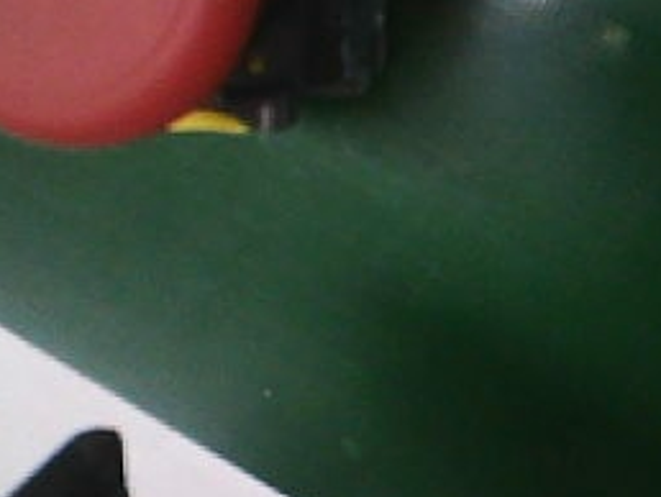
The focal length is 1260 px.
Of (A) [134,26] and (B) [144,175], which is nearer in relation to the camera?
(A) [134,26]

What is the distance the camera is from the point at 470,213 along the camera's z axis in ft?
0.623

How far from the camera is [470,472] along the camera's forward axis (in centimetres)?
19.9

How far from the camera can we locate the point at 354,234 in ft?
0.642

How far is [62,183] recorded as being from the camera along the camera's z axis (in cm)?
20.8

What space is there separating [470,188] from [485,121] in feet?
0.034

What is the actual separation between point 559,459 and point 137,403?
0.070 meters

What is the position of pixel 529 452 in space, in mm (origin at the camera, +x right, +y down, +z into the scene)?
(31, 31, 196)

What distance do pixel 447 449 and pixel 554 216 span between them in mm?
41

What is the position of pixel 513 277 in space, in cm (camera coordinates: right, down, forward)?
(2.8, 0.5, 19.0)

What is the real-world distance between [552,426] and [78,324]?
7.9 centimetres

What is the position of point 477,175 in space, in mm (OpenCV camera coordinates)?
(22, -11, 188)

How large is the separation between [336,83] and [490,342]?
0.083 m

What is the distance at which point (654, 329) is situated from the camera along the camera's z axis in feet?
0.611

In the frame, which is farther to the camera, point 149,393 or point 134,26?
point 149,393

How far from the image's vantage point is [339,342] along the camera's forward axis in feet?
0.657

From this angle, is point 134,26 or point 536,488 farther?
point 536,488

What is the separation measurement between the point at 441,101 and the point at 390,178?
0.047 feet

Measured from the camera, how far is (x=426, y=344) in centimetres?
19.6

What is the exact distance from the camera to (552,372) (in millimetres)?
192

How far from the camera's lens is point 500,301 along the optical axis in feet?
0.629
